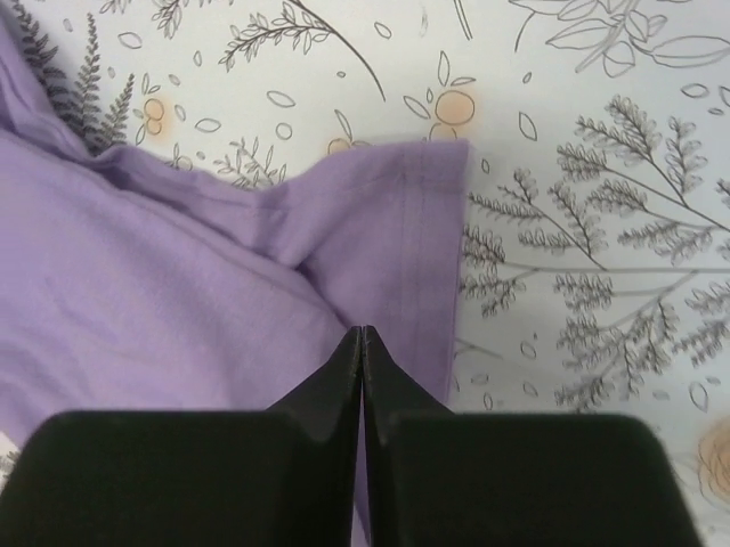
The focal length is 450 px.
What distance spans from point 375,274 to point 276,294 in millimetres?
36

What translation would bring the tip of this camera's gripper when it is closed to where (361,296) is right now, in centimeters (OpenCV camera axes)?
(0.0, -1.2, 1.5)

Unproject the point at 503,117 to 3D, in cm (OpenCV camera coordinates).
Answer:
(4.5, -5.2, 14.5)

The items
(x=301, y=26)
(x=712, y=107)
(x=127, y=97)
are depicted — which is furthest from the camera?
(x=127, y=97)

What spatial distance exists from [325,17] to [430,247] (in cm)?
8.6

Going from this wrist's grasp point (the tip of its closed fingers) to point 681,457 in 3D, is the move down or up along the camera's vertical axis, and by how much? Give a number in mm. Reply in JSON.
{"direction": "down", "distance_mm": 43}

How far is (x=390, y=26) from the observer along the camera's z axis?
0.482ft

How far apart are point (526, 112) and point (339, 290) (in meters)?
0.087

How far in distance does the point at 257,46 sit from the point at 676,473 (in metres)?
0.212

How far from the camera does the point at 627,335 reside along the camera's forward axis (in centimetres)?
15.0

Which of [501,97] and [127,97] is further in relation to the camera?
[127,97]

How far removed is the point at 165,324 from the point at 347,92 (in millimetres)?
105

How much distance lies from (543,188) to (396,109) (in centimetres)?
5.6

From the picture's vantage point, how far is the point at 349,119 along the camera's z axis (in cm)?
15.7

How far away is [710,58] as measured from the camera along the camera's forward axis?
0.128 m

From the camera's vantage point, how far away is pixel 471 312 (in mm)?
161

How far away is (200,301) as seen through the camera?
16.1cm

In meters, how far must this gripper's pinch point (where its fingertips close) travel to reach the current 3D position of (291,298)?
0.030

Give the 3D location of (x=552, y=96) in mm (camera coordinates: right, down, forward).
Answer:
(59, -57, 140)

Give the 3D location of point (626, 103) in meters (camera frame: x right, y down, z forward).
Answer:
(0.080, -0.053, 0.135)

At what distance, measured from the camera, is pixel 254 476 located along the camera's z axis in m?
0.031

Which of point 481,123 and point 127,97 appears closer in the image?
point 481,123

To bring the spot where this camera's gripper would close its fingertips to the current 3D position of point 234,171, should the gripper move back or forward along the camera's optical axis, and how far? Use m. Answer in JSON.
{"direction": "forward", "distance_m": 0.023}

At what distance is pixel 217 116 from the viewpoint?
16.9 centimetres

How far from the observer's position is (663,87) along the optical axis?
0.433ft

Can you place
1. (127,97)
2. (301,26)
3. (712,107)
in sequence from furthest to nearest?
(127,97) > (301,26) > (712,107)

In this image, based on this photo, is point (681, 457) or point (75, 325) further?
point (75, 325)
